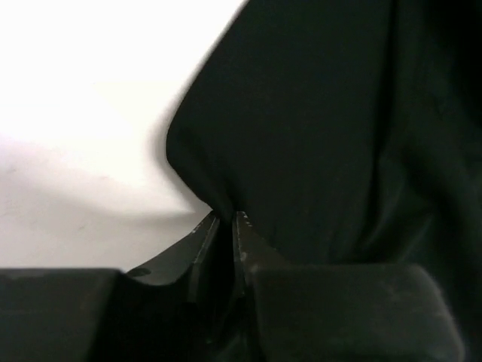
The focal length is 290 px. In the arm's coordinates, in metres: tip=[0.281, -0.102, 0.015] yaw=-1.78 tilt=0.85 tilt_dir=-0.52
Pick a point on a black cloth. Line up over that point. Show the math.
Black cloth: pixel (328, 120)
Where the gripper would land: (223, 216)
Offset right in the picture: about 0.063 m
Offset up in the picture: about 0.052 m
Picture right, in the arm's axes = (cos(yaw), sin(yaw)) = (cos(-1.78), sin(-1.78)) = (-0.208, -0.978)
Picture up, in the arm's axes = (-sin(yaw), cos(yaw)) = (0.978, -0.208)
Move = offset right * picture right + offset up * picture up = 0.063 * (-0.208, -0.978) + 0.052 * (0.978, -0.208) = (0.038, -0.072) m
Target = tip + move = (0.281, -0.102) + (0.038, -0.072) = (0.319, -0.174) m
Length of the move = sqrt(0.038^2 + (-0.072)^2) = 0.081 m
Lined up already (within 0.02 m)? 0.081 >= 0.02, so no
